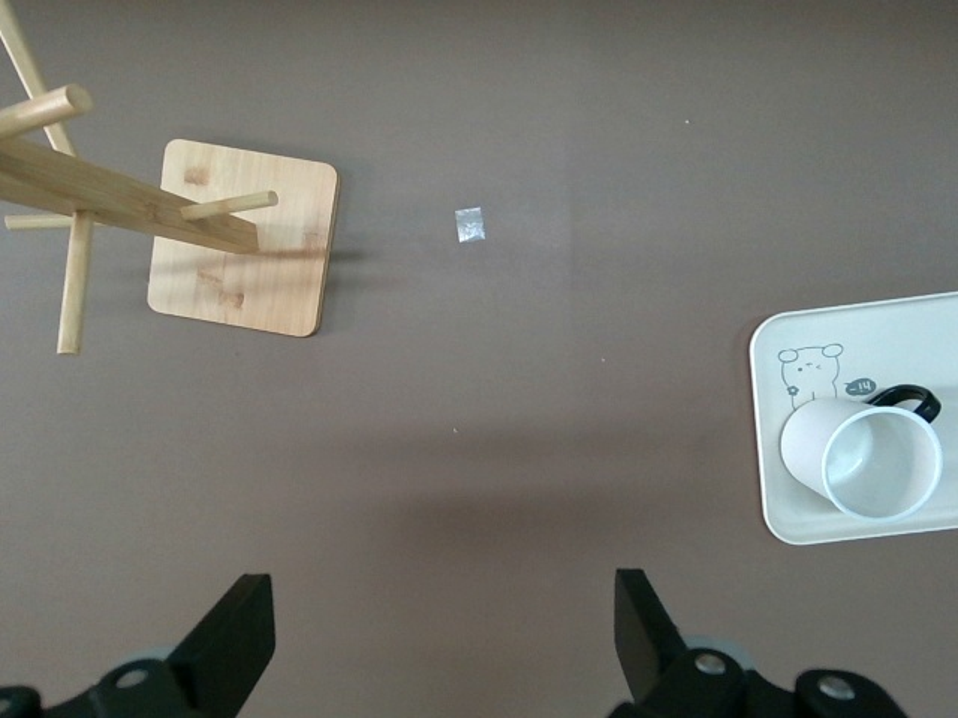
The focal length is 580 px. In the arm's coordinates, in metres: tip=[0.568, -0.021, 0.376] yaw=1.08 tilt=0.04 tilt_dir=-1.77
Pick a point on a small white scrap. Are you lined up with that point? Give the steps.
Small white scrap: pixel (470, 225)
Where the gripper would land: (489, 390)
Error right in the image ~ -0.015 m
Error up in the image ~ 0.153 m
Image right, in the arm's axes = (cos(yaw), sin(yaw)) = (cos(1.08), sin(1.08)) = (0.471, 0.882)
Image up, in the arm's axes = (-sin(yaw), cos(yaw)) = (-0.882, 0.471)
Move = error right * image right + error up * image up = -0.015 * (0.471, 0.882) + 0.153 * (-0.882, 0.471) = (-0.142, 0.059) m
Target = tip + move = (0.568, -0.021) + (-0.142, 0.059) = (0.426, 0.038) m
Length of the move = sqrt((-0.142)**2 + 0.059**2) = 0.154 m
Lined up (within 0.02 m)? 0.154 >= 0.02, so no
